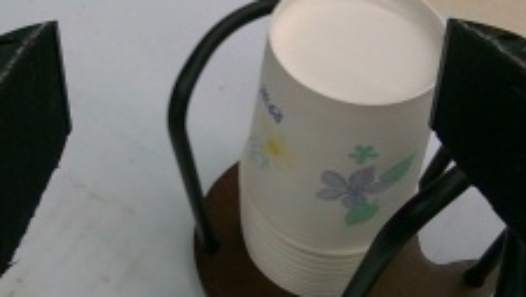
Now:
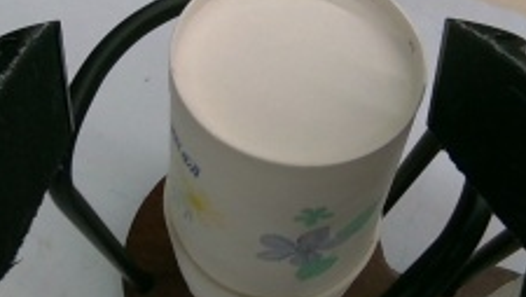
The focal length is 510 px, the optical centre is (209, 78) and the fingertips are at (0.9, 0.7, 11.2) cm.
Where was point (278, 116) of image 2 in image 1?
[342, 78]
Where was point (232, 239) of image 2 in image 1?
[298, 181]
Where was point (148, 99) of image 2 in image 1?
[221, 104]
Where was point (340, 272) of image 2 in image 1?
[380, 226]
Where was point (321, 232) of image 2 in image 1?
[368, 173]
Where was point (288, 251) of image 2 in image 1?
[341, 190]
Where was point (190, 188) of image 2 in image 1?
[271, 135]
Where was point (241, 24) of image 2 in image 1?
[317, 19]
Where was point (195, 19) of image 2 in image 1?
[286, 11]
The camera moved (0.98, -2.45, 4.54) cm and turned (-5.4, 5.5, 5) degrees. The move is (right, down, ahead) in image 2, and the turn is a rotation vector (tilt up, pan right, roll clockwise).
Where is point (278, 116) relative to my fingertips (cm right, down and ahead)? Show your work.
Same point in image 1: (342, 78)
Lens distortion: small
Corrected for the turn = (342, 78) rotated by (5.4, -5.5, -5) degrees = (289, 21)
Parallax in y = 21 - 116 = -95 px
Pixels from centre = 21 - 78 = -57 px
Depth = (focal length * move down - pixels from centre * move ahead) / parallax = (510 * (-2.45) - (-57) * 4.54) / (-95) = (-1249.5 - (-258.78)) / (-95) = -990.72 / (-95) = 10.4 cm
Right of the camera = (x - centre x) * depth / focal length = (278 - 209) * 10.4 / 510 = 1.4 cm
Down from the camera = (y - centre y) * depth / focal length = (116 - 78) * 10.4 / 510 = 0.8 cm
From the fingertips = (right, down, depth) - fingertips = (1.4, 0.8, 10.4) - (0.9, 0.7, 11.2) = (0.5, 0.1, -0.8) cm
Between the fingers? yes
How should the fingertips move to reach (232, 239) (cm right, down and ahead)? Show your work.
Same point in image 1: (298, 181)
Lens distortion: small
Corrected for the turn = (298, 181) rotated by (5.4, -5.5, -5) degrees = (254, 125)
Parallax in y = 125 - 239 = -114 px
Pixels from centre = 125 - 78 = 47 px
Depth = (focal length * move down - pixels from centre * move ahead) / parallax = (510 * (-2.45) - 47 * 4.54) / (-114) = (-1249.5 - 213.38) / (-114) = -1462.88 / (-114) = 12.8 cm
Right of the camera = (x - centre x) * depth / focal length = (232 - 209) * 12.8 / 510 = 0.6 cm
Down from the camera = (y - centre y) * depth / focal length = (239 - 78) * 12.8 / 510 = 4.0 cm
From the fingertips = (right, down, depth) - fingertips = (0.6, 4.0, 12.8) - (0.9, 0.7, 11.2) = (-0.3, 3.3, 1.6) cm
Between the fingers? no
